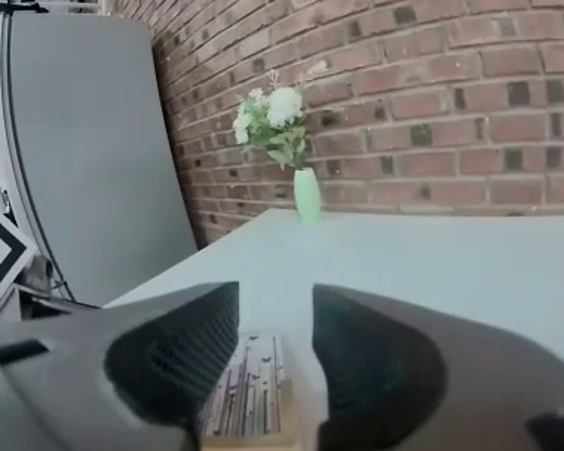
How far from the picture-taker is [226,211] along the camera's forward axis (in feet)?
2.619

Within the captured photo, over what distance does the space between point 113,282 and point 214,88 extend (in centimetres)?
71.2

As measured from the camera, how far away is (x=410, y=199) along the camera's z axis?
0.433m

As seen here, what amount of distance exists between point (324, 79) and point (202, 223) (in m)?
0.744

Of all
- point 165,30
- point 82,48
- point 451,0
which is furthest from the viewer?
point 165,30

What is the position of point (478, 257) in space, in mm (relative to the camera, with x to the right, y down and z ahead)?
(288, 60, 278)

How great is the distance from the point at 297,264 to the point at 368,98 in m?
0.349

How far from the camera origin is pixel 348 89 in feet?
1.302

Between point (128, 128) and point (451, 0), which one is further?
point (128, 128)

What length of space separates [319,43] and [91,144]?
70.0 cm

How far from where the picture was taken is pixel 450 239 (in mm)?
336

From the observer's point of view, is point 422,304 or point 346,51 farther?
point 346,51

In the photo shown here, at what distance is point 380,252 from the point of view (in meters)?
0.359

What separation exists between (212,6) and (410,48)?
1.897 ft

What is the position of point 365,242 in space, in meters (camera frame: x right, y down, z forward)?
(0.150, 0.034, 0.396)

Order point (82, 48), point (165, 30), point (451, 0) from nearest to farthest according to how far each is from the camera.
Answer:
point (451, 0), point (82, 48), point (165, 30)

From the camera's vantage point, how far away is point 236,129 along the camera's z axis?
445 mm

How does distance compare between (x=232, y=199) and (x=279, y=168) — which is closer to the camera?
(x=279, y=168)

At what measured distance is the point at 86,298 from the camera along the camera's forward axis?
0.569 meters

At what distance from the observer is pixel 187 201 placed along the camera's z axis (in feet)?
3.059

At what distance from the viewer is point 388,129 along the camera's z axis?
1.295ft

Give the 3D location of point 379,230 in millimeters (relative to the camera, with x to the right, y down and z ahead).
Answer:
(188, 14, 422)

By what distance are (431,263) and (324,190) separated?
11.86 inches
